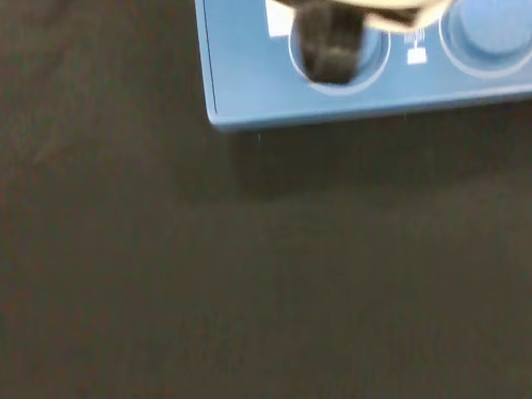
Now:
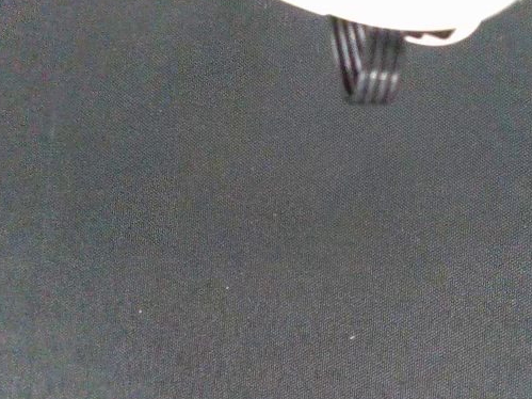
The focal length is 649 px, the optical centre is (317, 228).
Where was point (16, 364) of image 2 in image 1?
out of view
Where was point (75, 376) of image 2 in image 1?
out of view
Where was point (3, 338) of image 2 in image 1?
out of view
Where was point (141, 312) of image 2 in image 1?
out of view
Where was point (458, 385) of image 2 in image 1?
out of view
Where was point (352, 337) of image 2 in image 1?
out of view
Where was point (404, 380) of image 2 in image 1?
out of view
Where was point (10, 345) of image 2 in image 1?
out of view
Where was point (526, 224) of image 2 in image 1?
out of view
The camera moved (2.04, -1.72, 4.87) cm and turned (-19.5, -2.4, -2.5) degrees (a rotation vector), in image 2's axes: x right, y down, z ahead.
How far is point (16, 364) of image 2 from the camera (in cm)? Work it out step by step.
Match in image 1: out of view, so can't triangulate
Depth ≈ 22.0 cm
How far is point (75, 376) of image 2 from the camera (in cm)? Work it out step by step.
Match in image 1: out of view, so can't triangulate
Depth ≈ 21.8 cm
